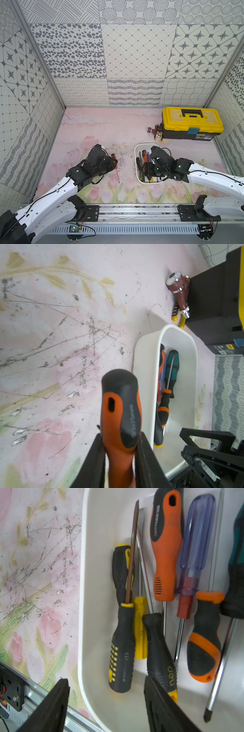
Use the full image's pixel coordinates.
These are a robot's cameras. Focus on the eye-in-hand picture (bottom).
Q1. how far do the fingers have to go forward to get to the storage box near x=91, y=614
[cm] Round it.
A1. 6 cm.

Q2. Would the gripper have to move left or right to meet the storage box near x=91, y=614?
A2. Left.

